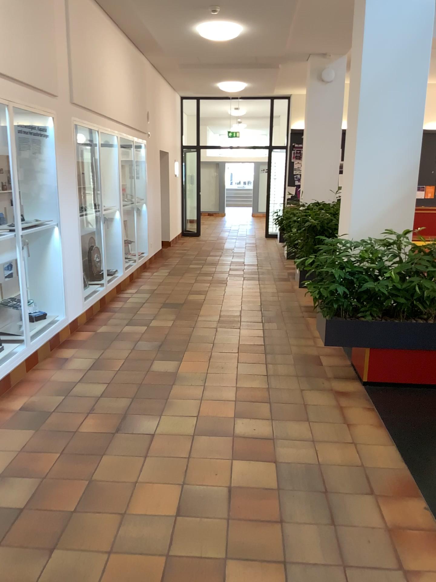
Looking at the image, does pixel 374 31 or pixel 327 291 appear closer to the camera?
pixel 327 291

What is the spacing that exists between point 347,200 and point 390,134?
680 mm

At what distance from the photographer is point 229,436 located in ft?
9.96

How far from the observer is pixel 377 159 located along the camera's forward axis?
439 centimetres

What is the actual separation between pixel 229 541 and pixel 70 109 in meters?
4.19

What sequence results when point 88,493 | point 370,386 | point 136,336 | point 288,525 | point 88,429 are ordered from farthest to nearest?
point 136,336 → point 370,386 → point 88,429 → point 88,493 → point 288,525

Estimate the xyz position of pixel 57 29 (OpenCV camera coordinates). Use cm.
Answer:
(-146, -232, 439)

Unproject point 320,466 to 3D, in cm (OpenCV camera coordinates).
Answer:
(59, 103, 274)

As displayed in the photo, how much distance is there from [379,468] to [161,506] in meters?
1.24

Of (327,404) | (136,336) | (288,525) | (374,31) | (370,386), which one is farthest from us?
(136,336)

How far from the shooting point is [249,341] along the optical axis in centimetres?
475

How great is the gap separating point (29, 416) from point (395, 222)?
348 cm

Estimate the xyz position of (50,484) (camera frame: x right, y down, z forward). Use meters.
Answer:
(-0.89, 1.06, 2.55)

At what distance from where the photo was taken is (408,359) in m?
3.69

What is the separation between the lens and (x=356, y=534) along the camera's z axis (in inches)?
87.7

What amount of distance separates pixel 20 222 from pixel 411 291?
3.12 meters

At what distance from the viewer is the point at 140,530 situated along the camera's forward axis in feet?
7.33

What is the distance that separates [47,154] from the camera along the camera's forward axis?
14.6ft

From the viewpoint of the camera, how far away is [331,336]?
377 cm

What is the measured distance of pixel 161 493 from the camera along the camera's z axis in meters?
2.49

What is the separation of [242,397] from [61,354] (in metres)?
1.80

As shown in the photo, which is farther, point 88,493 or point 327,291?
point 327,291

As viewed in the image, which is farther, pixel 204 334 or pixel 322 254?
pixel 204 334
